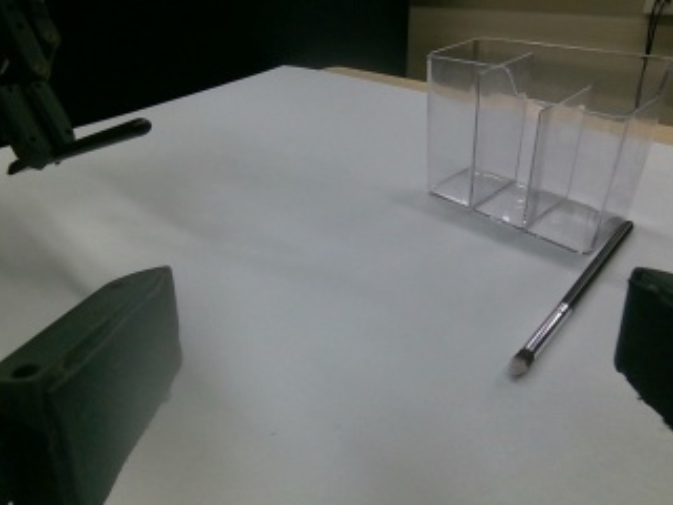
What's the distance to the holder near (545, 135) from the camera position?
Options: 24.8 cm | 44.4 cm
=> 24.8 cm
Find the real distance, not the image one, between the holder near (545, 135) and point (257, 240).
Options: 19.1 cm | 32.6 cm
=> 19.1 cm
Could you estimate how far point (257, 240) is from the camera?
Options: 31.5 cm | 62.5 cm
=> 31.5 cm
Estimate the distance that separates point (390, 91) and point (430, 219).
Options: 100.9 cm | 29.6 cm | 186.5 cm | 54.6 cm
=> 29.6 cm
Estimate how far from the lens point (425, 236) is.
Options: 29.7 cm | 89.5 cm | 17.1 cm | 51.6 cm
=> 29.7 cm
